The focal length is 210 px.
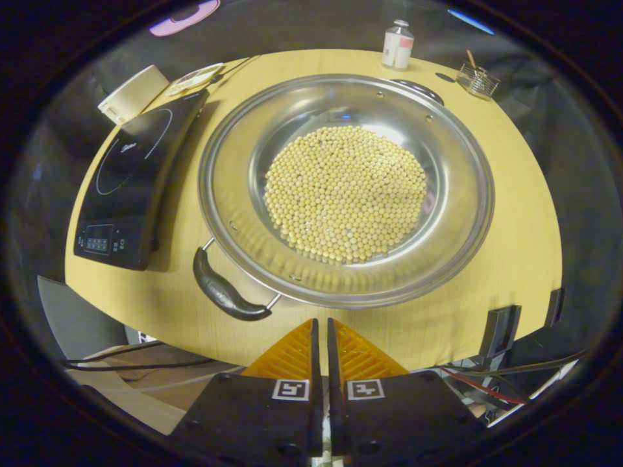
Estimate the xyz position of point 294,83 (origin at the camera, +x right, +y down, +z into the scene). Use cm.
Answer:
(-2.5, -21.7, 20.0)

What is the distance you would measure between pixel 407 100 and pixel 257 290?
30.9 cm

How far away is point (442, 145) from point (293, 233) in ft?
0.69

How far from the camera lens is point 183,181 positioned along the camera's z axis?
26.7 cm

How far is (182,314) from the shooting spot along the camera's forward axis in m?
0.22

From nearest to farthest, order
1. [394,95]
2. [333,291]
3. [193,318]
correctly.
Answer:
[333,291]
[394,95]
[193,318]

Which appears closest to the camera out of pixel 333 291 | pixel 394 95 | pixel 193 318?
pixel 333 291

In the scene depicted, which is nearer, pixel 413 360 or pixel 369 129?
pixel 413 360

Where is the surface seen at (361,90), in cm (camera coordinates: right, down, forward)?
(6.0, -20.8, 20.1)

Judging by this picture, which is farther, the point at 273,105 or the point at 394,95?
the point at 273,105

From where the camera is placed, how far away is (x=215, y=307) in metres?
0.22

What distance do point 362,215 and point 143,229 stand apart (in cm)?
26.3

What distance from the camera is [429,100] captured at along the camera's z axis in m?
0.16

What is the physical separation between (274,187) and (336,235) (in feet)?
0.32

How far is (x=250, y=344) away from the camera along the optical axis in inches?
7.93

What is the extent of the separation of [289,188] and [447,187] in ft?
0.60

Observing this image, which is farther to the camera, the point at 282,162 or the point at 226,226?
the point at 282,162

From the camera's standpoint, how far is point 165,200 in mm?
265

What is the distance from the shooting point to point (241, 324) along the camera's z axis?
0.21 metres

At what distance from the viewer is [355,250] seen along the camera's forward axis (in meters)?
0.21

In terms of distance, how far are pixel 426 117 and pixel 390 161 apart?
8.2 centimetres

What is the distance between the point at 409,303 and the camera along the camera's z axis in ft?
0.63

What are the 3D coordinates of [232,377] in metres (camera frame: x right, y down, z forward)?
(-0.033, 0.066, 0.061)
